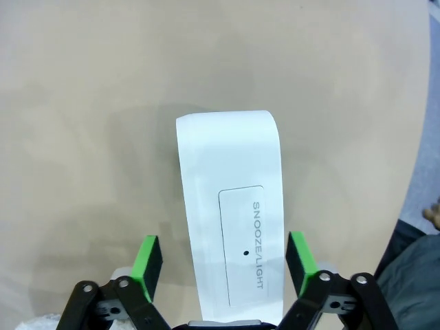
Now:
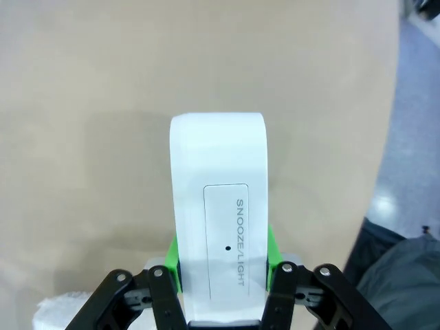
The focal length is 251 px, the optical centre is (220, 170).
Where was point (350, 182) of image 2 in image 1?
[387, 177]
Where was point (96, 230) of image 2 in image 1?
[71, 245]
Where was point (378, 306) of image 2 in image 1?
[397, 309]
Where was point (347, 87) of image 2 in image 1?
[384, 59]
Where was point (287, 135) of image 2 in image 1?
[315, 116]
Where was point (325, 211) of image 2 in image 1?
[358, 213]
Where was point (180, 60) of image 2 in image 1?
[170, 18]
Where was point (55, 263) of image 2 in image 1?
[31, 281]
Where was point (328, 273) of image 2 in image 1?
on the gripper
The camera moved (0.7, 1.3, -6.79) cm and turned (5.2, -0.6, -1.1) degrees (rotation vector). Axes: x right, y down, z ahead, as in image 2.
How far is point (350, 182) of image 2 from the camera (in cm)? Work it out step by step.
Match in image 1: (387, 177)
Lens distortion: too large to triangulate
Depth by eye ≈ 26.2 cm
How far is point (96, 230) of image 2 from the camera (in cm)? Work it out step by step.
Match in image 1: (71, 245)
Lens distortion: too large to triangulate
Depth by eye ≈ 24.6 cm
